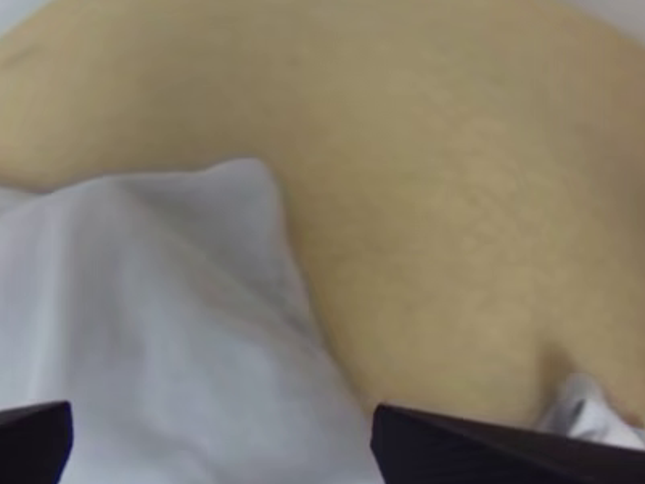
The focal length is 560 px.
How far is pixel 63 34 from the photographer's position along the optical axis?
1.145 ft

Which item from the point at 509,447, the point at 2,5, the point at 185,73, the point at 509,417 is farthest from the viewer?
the point at 2,5

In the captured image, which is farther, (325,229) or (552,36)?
(552,36)

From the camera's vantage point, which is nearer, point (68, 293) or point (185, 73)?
point (68, 293)

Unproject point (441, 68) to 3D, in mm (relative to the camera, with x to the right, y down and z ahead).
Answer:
(81, -113, 348)

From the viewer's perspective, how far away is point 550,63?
0.37 m

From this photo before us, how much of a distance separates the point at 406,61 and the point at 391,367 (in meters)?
0.21

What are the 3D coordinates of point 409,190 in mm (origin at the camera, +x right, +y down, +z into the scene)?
(45, -26, 282)

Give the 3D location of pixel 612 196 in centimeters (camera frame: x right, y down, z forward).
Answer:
(17.3, -2.8, 29.7)

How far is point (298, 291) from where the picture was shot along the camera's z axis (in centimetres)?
23.5

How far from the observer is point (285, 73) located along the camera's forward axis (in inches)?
13.01

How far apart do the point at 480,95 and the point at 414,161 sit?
83 millimetres

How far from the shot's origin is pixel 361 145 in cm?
29.7

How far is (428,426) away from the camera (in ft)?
0.30

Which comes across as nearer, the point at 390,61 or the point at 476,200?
the point at 476,200

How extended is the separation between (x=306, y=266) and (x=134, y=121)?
0.14m

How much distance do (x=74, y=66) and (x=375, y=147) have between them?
0.658ft

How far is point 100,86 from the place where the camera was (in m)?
0.32

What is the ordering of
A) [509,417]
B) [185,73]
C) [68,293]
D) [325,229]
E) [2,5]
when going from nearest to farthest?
[68,293]
[509,417]
[325,229]
[185,73]
[2,5]

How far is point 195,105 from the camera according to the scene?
0.31 metres

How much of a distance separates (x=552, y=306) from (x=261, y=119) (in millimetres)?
182

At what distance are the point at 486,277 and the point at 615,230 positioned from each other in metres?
0.10

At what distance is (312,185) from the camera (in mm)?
278
